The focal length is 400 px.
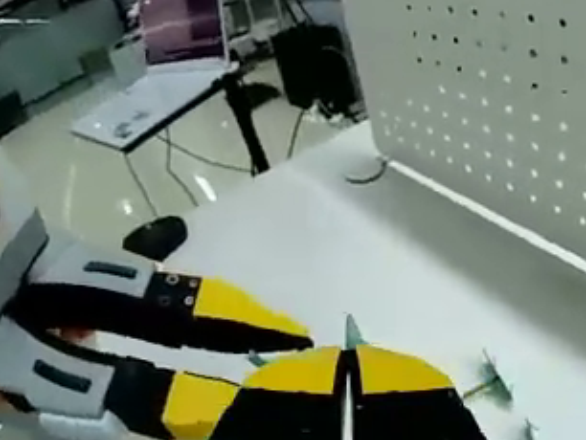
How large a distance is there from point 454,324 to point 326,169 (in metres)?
0.297

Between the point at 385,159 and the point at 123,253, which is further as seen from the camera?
the point at 385,159

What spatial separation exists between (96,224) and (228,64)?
2115mm

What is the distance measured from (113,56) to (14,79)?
261.4 cm

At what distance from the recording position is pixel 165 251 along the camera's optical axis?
1.583ft

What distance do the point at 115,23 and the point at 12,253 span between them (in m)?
5.999

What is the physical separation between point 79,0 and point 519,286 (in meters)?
6.219

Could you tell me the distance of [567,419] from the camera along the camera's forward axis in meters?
0.197

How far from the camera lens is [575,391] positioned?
0.209 metres

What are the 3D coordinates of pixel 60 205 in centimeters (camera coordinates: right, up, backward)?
(-185.2, 4.6, -283.5)

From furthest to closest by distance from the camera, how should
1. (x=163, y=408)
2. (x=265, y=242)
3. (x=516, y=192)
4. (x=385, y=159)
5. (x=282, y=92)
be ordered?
(x=282, y=92)
(x=385, y=159)
(x=265, y=242)
(x=516, y=192)
(x=163, y=408)

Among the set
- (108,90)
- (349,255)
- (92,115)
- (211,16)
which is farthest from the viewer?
(108,90)

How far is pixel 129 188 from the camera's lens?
2.664 meters

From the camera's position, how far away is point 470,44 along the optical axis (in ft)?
0.901

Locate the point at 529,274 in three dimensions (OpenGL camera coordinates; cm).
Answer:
(19.7, -5.3, -30.0)

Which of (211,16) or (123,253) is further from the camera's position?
(211,16)

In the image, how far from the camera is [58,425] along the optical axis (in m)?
0.111

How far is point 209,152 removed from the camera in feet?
8.950

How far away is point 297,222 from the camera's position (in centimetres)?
46.4

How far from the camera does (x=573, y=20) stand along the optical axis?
7.15 inches

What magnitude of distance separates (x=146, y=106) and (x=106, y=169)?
278.4 centimetres

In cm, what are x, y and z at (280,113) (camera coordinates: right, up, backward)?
(-9.9, 77.4, -289.6)

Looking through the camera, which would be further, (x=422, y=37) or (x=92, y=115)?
(x=92, y=115)
